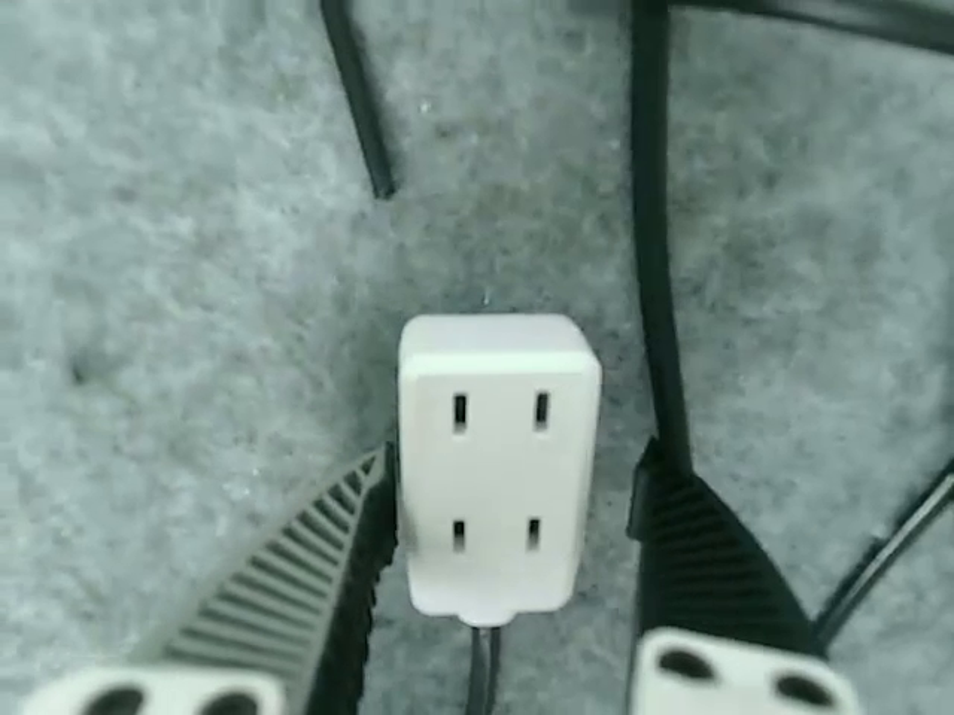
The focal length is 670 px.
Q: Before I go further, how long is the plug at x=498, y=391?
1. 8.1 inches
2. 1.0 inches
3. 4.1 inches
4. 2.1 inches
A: 4
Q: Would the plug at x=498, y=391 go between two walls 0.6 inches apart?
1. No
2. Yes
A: 1
